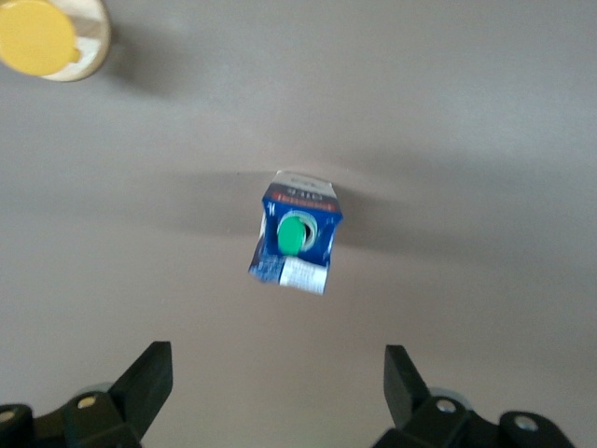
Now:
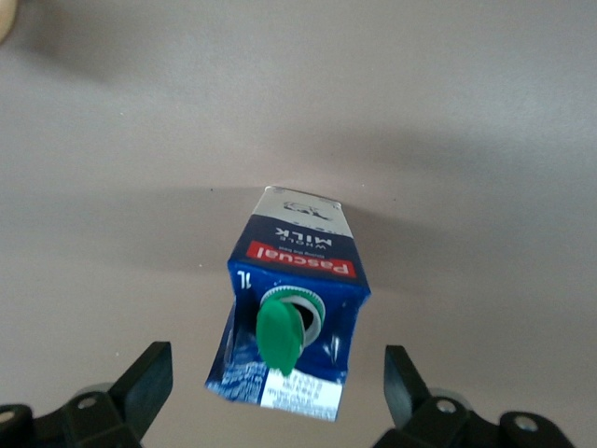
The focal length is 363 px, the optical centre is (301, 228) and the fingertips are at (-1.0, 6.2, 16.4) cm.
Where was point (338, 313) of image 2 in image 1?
[325, 229]
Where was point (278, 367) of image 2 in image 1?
[290, 255]
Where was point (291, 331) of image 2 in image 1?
[298, 232]
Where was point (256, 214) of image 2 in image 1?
[274, 182]
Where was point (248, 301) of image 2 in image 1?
[273, 223]
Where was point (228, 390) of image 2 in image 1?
[261, 273]
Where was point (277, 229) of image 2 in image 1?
[288, 189]
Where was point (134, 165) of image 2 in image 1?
[182, 155]
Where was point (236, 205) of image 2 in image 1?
[255, 185]
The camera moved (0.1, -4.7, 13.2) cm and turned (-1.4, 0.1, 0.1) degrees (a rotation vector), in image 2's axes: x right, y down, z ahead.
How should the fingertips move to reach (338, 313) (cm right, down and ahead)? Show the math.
Match in image 1: (325, 229)
Lens distortion: small
With the camera's turn undone = (325, 229) rotated by (1.4, -0.1, -0.1) degrees = (324, 220)
Shift in y = 220 - 313 = -93 px
Pixels from centre = 220 - 228 = -8 px
Depth = (focal length * move down - pixels from centre * move ahead) / shift = (363 * (-4.7) - (-8) * 13.2) / (-93) = (-1706.1 - (-105.6)) / (-93) = -1600.5 / (-93) = 17.2 cm
Right of the camera = (x - centre x) * depth / focal length = (338 - 301) * 17.2 / 363 = 1.8 cm
Down from the camera = (y - centre y) * depth / focal length = (313 - 228) * 17.2 / 363 = 4.0 cm
Offset = (right, down, depth) - fingertips = (1.8, 4.0, 17.2) - (-1.0, 6.2, 16.4) = (2.8, -2.2, 0.8) cm
Between the fingers? no
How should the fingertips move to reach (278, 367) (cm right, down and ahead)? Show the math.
Match in image 1: (290, 255)
Lens distortion: small
With the camera's turn undone = (290, 255) rotated by (1.4, -0.1, -0.1) degrees = (289, 246)
Shift in y = 246 - 367 = -121 px
Pixels from centre = 246 - 228 = 18 px
Depth = (focal length * move down - pixels from centre * move ahead) / shift = (363 * (-4.7) - 18 * 13.2) / (-121) = (-1706.1 - 237.6) / (-121) = -1943.7 / (-121) = 16.1 cm
Right of the camera = (x - centre x) * depth / focal length = (278 - 301) * 16.1 / 363 = -1.0 cm
Down from the camera = (y - centre y) * depth / focal length = (367 - 228) * 16.1 / 363 = 6.2 cm
Offset = (right, down, depth) - fingertips = (-1.0, 6.2, 16.1) - (-1.0, 6.2, 16.4) = (0.0, 0.0, -0.3) cm
Between the fingers? yes
